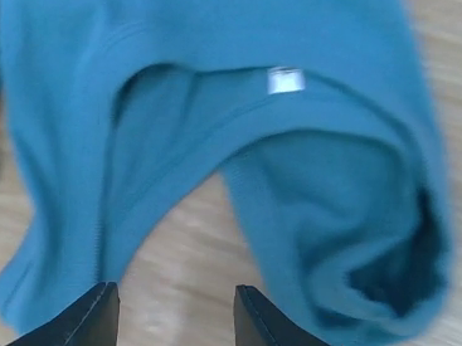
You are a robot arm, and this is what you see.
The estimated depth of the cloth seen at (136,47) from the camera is 8 in.
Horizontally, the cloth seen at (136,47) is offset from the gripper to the left.
